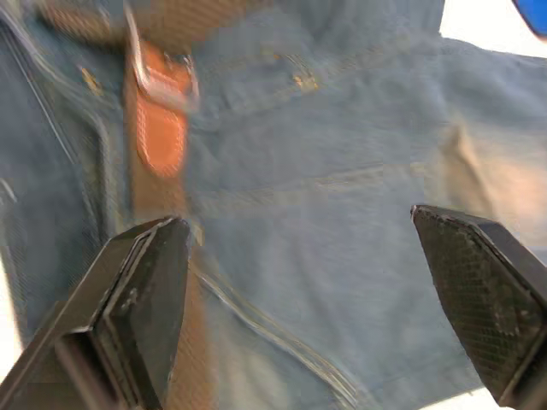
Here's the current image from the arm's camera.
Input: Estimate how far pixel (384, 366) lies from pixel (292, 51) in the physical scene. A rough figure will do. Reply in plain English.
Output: Measured in 3D, the distance from pixel (292, 51) to pixel (384, 366) is 9 inches.
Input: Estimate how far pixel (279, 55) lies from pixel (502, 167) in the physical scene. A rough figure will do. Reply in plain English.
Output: Measured in 3D, the distance from pixel (502, 167) to pixel (279, 55) is 9 inches.
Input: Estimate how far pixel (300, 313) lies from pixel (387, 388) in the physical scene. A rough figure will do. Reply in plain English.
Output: Measured in 3D, the distance from pixel (387, 388) to pixel (300, 313) is 3 inches.
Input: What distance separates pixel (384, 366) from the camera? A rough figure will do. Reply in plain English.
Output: The depth of pixel (384, 366) is 9 inches.
